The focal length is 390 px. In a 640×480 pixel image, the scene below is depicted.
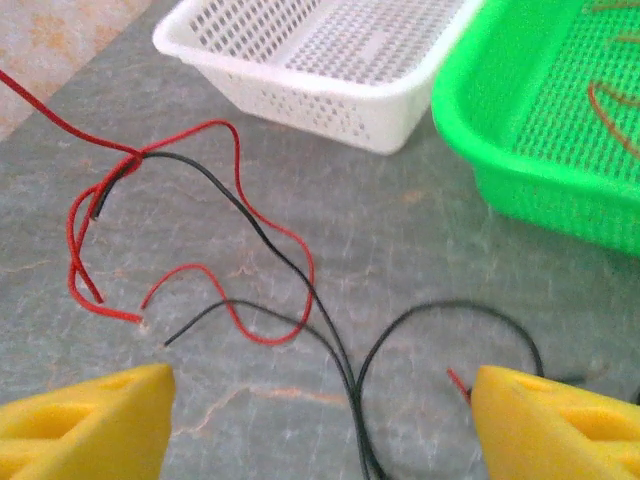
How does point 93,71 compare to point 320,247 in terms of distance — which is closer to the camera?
point 320,247

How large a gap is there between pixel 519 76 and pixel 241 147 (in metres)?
0.26

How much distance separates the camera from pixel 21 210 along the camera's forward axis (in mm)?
435

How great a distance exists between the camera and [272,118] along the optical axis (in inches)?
15.49

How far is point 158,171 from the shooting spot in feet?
1.36

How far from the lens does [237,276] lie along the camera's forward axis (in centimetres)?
32.3

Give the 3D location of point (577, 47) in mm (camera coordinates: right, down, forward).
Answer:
(233, -174, 355)

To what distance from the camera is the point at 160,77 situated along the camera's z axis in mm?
507

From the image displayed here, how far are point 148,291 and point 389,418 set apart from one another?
22.4cm

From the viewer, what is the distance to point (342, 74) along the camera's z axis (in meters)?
0.41

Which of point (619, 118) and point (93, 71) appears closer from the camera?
point (619, 118)

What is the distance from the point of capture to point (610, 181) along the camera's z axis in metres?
0.18

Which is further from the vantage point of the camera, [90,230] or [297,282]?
[90,230]

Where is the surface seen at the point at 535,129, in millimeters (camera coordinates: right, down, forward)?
(174, -89, 320)

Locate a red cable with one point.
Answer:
(240, 190)

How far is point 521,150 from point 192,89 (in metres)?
0.38

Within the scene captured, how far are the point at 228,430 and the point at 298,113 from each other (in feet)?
0.84

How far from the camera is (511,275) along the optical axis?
0.27 meters
